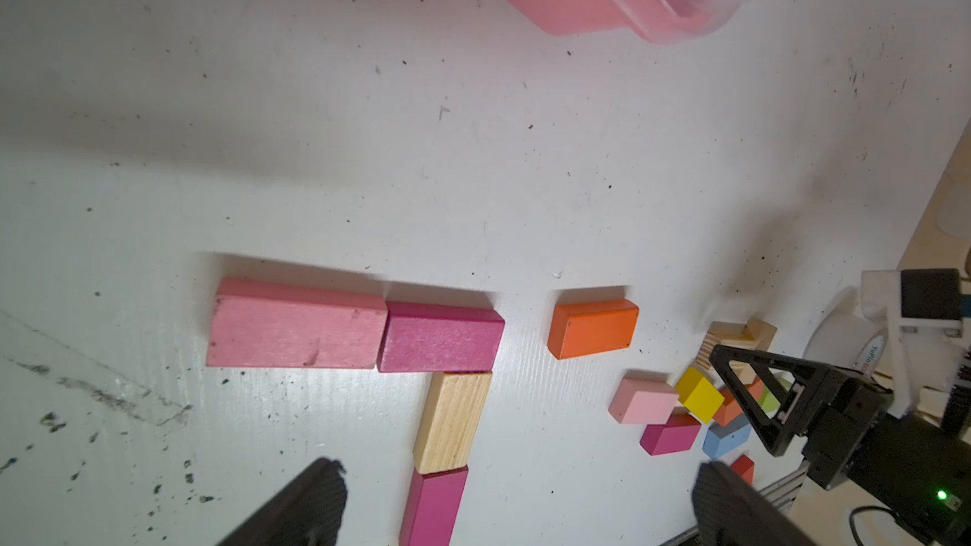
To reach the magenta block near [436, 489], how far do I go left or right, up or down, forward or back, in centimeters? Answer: left 4.9 centimeters / down 11.6 centimeters / forward 7.5 centimeters
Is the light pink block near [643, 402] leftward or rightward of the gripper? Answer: right
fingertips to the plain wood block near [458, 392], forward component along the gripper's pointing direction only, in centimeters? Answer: 8.8 centimeters
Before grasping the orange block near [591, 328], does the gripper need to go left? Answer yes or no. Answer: no
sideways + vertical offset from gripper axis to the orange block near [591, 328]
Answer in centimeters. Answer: right 4.4 centimeters / down 4.8 centimeters
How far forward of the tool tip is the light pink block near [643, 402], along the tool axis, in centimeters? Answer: 15.2 centimeters
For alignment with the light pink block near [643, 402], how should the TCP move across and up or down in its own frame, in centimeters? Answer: right 9.4 centimeters / down 12.9 centimeters
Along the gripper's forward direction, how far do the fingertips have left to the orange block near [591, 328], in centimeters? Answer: 12.9 centimeters
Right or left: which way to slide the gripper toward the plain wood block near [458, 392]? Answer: left
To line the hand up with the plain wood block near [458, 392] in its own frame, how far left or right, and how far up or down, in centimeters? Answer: left 3.4 centimeters / down 5.8 centimeters
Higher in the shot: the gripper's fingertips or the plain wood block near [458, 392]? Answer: the plain wood block near [458, 392]
